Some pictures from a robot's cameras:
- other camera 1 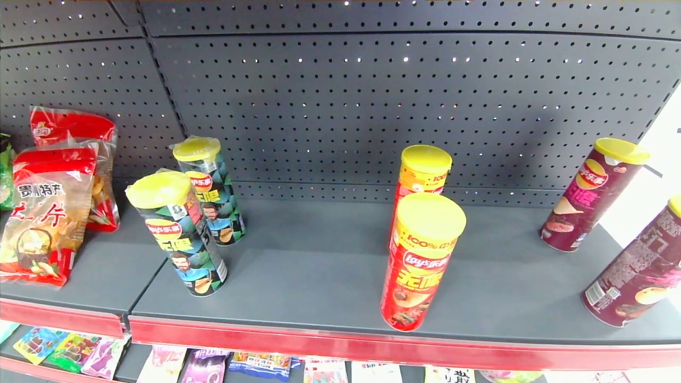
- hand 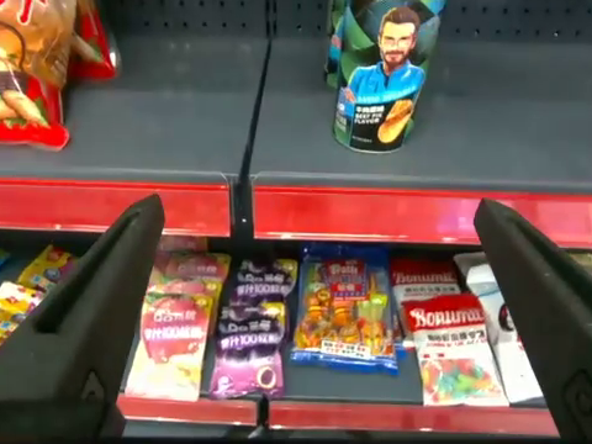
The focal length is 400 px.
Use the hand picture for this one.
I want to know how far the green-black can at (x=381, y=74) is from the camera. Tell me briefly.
Somewhere near 28.9 cm.
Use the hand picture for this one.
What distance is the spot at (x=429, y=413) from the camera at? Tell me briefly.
58.6 cm from the camera.
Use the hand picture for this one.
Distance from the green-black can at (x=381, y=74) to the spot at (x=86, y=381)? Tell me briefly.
About 27.2 cm, straight-line.
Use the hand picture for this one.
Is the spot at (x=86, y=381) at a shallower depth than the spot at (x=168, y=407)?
Yes
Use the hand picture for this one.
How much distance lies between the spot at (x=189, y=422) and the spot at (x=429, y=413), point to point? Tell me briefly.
Approximately 37.5 cm.
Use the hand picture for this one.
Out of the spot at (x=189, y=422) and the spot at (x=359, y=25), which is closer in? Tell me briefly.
Pretty sure it's the spot at (x=359, y=25).
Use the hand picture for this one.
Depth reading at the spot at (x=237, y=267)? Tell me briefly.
Maybe 73.8 cm.
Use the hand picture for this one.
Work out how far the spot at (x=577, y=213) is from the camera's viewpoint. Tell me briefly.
29.8 cm or so.
